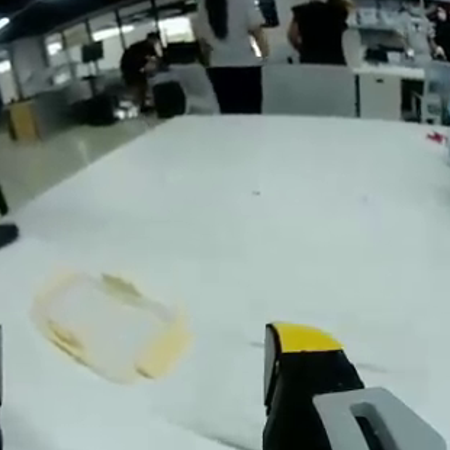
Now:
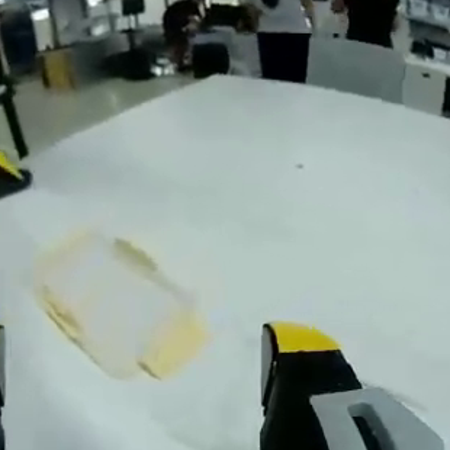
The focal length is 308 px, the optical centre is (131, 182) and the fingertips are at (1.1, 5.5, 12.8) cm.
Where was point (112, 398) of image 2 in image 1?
[117, 399]
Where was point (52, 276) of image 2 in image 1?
[53, 311]
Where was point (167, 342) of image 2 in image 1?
[159, 351]
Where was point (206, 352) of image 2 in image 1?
[193, 353]
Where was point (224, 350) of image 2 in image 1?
[209, 349]
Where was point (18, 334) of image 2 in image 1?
[28, 361]
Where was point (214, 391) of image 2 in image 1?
[204, 382]
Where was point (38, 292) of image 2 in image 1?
[43, 325]
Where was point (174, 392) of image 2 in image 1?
[170, 388]
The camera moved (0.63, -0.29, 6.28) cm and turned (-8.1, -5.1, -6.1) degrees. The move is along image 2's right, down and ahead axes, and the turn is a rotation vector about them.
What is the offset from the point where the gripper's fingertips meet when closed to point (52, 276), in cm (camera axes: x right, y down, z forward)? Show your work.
Same point in image 1: (53, 311)
Lens distortion: too large to triangulate
Depth ≈ 32.8 cm
Right of the camera ≈ -8.8 cm
Down from the camera ≈ 10.6 cm
Offset = (right, down, depth) - fingertips = (-8.8, 10.6, 32.8) - (1.1, 5.5, 12.8) = (-9.9, 5.1, 20.0) cm
Between the fingers? no
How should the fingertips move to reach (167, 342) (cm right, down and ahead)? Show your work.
Same point in image 1: (159, 351)
Lens distortion: too large to triangulate
Depth ≈ 23.9 cm
Right of the camera ≈ 3.1 cm
Down from the camera ≈ 13.9 cm
Offset = (right, down, depth) - fingertips = (3.1, 13.9, 23.9) - (1.1, 5.5, 12.8) = (2.0, 8.4, 11.1) cm
Between the fingers? no
